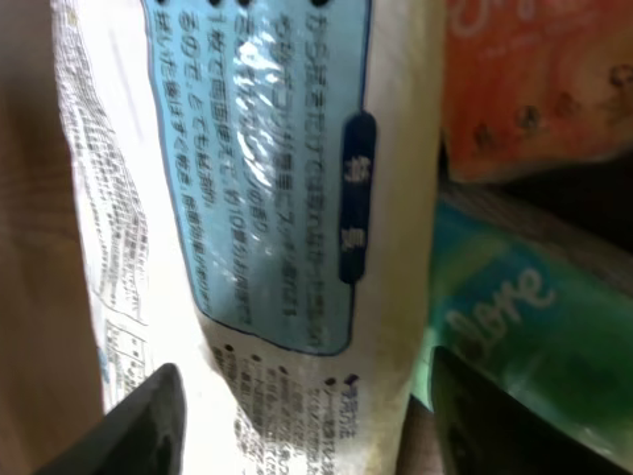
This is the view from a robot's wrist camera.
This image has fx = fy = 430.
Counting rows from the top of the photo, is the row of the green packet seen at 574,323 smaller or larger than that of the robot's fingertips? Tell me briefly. The row number is smaller for the green packet seen at 574,323.
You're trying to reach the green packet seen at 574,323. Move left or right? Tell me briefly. Right, judging by the image.
